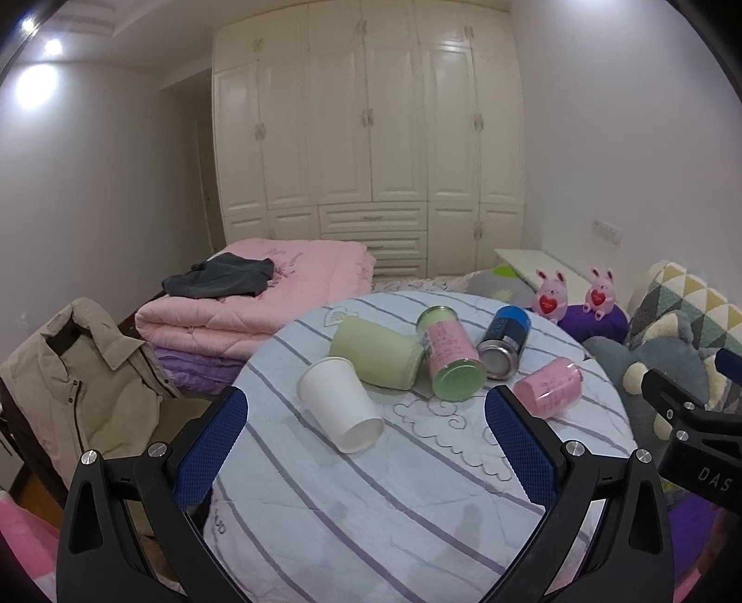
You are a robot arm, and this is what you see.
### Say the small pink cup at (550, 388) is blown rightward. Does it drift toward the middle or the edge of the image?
the edge

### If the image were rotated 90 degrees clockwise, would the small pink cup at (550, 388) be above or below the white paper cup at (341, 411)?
below

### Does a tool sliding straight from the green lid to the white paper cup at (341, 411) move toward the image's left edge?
yes

